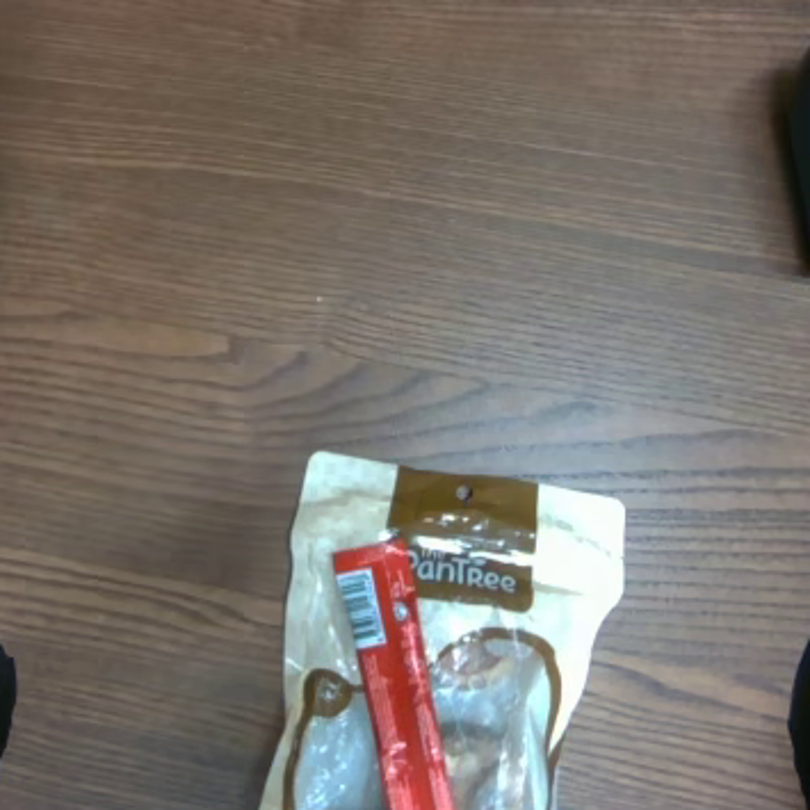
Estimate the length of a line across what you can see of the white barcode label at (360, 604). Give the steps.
Real size ≈ 3.3 cm
Edges: (353, 570), (370, 646)
Apparent size = sqrt((370 - 353)^2 + (646 - 570)^2) = 78 px
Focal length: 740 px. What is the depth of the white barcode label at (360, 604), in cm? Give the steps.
Distance from the camera = focal length * real size / apparent size = 740 * 3.3 / 78 = 31.3 cm
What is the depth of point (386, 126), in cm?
40.0
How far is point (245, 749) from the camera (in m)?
0.344
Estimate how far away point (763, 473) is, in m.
0.370
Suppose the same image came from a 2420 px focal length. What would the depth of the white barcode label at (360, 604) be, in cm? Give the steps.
Distance from the camera = focal length * real size / apparent size = 2420 * 3.3 / 78 = 102.4 cm
